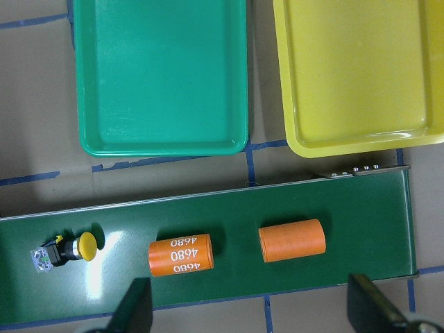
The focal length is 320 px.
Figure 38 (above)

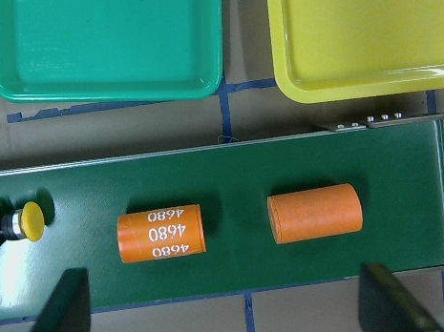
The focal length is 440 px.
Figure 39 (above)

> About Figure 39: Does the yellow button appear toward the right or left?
left
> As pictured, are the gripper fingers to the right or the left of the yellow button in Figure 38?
right
